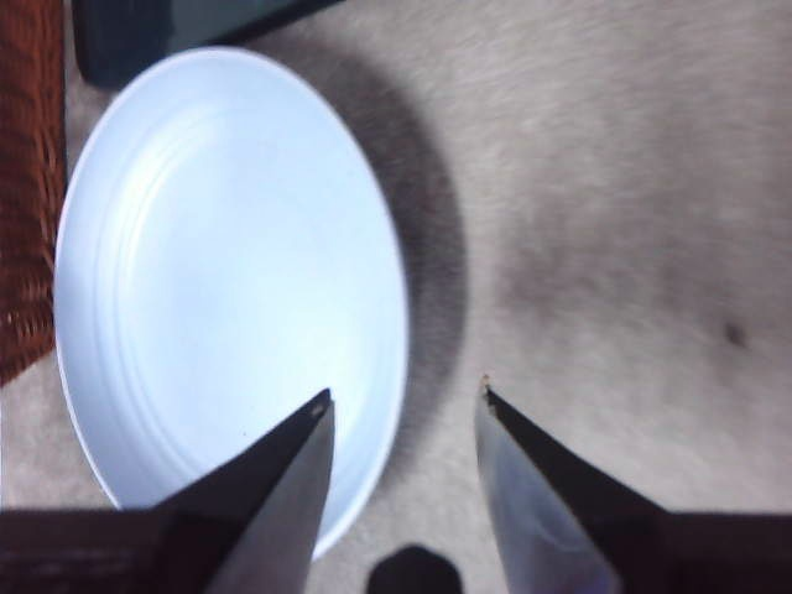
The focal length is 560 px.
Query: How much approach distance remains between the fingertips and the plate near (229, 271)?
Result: about 4.9 inches
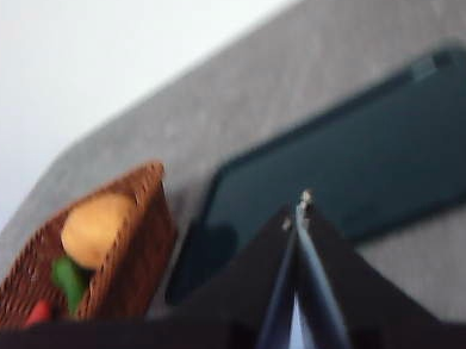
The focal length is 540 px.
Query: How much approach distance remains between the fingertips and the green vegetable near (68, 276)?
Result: about 11.0 inches
